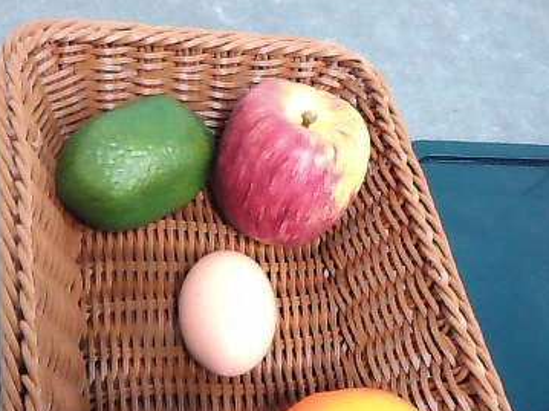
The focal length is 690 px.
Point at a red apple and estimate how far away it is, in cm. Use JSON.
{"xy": [294, 152], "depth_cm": 30.4}
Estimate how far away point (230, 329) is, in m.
0.294
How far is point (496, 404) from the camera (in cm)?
28.1
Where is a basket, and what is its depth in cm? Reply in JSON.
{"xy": [100, 375], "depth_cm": 30.8}
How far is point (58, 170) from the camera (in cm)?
31.5
